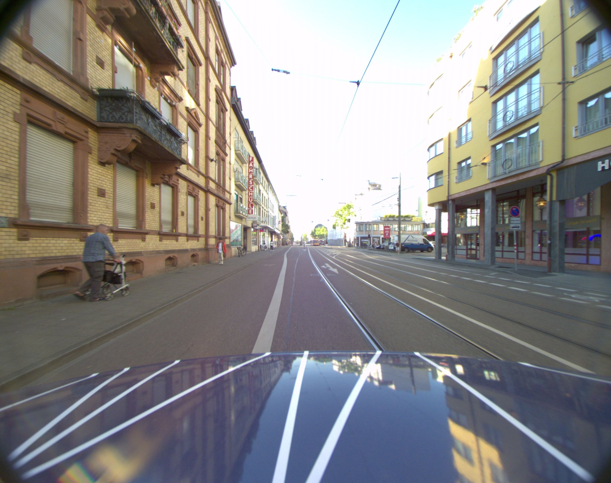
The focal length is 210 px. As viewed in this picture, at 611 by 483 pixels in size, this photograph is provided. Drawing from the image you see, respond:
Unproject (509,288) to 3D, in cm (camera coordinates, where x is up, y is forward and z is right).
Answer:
(-171, 820, 777)

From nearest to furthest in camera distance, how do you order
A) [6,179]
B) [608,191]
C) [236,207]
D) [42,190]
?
1. [6,179]
2. [42,190]
3. [608,191]
4. [236,207]

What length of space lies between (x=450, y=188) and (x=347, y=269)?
11.5m

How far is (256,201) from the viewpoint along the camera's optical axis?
2795 cm

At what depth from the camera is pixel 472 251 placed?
1857 cm

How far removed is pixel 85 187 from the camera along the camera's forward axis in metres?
5.74

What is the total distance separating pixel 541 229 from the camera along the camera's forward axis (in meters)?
13.4

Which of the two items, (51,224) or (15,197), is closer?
(15,197)

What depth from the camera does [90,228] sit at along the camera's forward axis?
5888 mm

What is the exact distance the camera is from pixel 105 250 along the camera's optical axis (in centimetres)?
496

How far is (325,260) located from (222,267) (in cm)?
927

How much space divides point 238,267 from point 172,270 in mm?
4259

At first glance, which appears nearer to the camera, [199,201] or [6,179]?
[6,179]

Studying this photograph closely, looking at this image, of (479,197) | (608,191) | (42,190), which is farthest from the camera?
(479,197)

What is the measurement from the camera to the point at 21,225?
4.41 meters

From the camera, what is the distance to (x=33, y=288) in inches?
182

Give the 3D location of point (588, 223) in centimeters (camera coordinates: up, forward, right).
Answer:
(107, 1115, 1464)

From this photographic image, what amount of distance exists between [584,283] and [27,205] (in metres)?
18.2

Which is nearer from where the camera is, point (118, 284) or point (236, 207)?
point (118, 284)

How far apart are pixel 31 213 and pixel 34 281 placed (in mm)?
1505

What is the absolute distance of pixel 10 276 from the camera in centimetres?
419

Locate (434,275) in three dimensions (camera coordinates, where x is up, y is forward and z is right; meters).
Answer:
(-1.66, 11.49, 6.82)

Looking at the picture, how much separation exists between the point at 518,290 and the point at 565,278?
14.3ft
